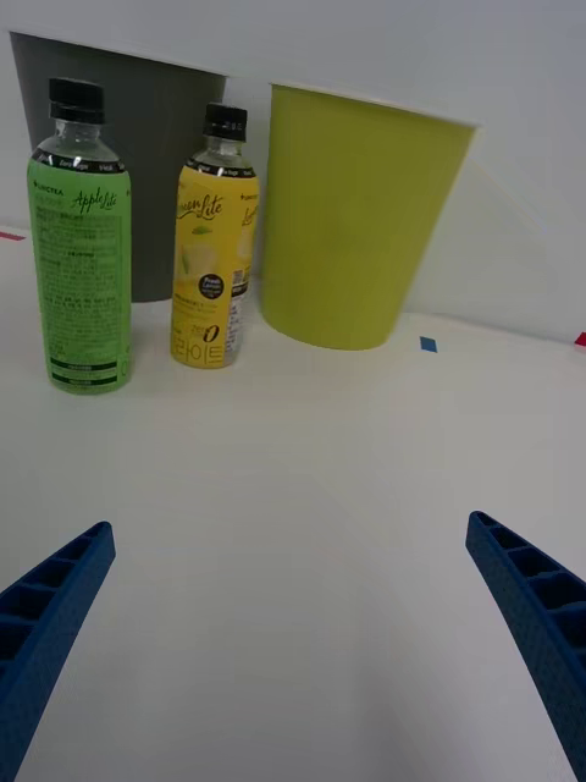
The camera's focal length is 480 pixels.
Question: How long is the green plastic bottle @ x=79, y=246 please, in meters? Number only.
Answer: 0.205

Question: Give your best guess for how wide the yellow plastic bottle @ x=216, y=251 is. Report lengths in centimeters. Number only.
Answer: 6.3

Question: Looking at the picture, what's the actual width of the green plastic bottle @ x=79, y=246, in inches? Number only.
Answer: 2.4

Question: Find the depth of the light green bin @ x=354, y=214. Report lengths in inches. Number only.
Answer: 17.0

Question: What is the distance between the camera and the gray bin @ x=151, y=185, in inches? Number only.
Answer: 18.1

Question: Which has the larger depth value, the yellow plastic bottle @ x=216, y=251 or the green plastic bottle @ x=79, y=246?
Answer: yellow plastic bottle

